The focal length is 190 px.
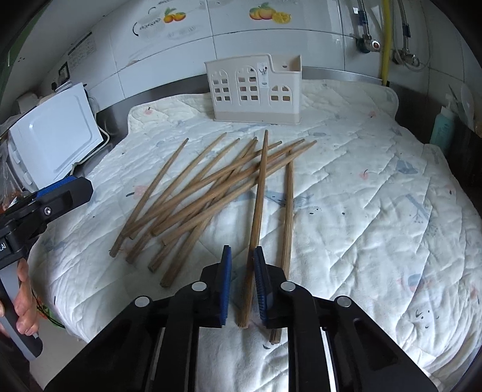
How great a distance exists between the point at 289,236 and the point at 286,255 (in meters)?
0.02

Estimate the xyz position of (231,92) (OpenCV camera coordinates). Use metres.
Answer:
(-0.019, -0.227, 0.325)

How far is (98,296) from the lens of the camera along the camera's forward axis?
120 millimetres

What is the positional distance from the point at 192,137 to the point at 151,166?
10.2 centimetres

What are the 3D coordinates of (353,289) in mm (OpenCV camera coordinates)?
(81, 60, 106)

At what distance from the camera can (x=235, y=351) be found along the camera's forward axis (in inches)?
3.52

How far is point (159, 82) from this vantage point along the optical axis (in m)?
0.42

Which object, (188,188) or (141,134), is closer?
(188,188)

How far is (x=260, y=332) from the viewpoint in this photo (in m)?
0.10

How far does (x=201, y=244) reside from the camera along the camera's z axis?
0.15 m

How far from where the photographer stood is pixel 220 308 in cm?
6.8

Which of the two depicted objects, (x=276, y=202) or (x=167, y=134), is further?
(x=167, y=134)

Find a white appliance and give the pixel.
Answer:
(54, 139)

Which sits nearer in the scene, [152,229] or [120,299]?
[120,299]

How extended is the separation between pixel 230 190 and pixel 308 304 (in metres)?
0.15

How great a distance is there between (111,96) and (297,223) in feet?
2.25

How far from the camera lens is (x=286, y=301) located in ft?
0.23

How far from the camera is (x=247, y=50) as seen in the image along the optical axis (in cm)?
34.1
